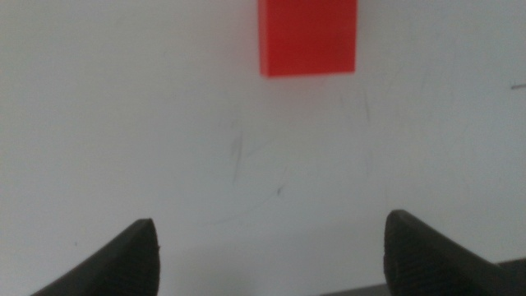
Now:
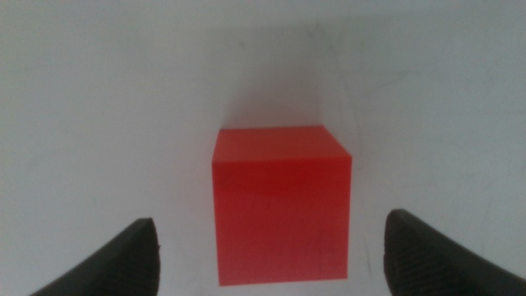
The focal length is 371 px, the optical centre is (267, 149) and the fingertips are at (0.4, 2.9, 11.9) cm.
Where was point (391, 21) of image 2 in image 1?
out of view
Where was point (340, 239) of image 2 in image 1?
[349, 40]
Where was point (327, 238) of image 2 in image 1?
[341, 39]
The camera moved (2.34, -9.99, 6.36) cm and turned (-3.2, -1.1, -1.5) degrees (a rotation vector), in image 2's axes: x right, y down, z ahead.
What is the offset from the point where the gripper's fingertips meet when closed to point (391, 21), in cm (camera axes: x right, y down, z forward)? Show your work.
In image 1: out of view, so can't triangulate
Depth ≈ 16.1 cm
Right of the camera = (x - centre x) × depth / focal length = (391 - 267) × 16.1 / 371 = 5.4 cm
Down from the camera = (y - centre y) × depth / focal length = (21 - 149) × 16.1 / 371 = -5.6 cm
From the fingertips = (right, down, depth) - fingertips = (5.4, -5.6, 16.1) - (0.4, 2.9, 11.9) = (5.0, -8.5, 4.2) cm
Would the fingertips close on that exact spot? no
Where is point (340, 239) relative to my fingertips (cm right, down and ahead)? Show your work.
In image 1: (349, 40)
Lens distortion: small
Corrected for the turn = (349, 40) rotated by (3.2, 1.1, 1.5) degrees = (361, 19)
Shift in y = 19 - 239 = -220 px
Pixels from centre = 19 - 149 = -130 px
Depth = (focal length × move down - pixels from centre × move ahead) / shift = (371 × (-9.99) - (-130) × 6.36) / (-220) = (-3706.29 - (-826.8)) / (-220) = -2879.49 / (-220) = 13.1 cm
Right of the camera = (x - centre x) × depth / focal length = (340 - 267) × 13.1 / 371 = 2.6 cm
Down from the camera = (y - centre y) × depth / focal length = (239 - 149) × 13.1 / 371 = 3.2 cm
From the fingertips = (right, down, depth) - fingertips = (2.6, 3.2, 13.1) - (0.4, 2.9, 11.9) = (2.2, 0.3, 1.2) cm
Would the fingertips close on that exact spot? maybe
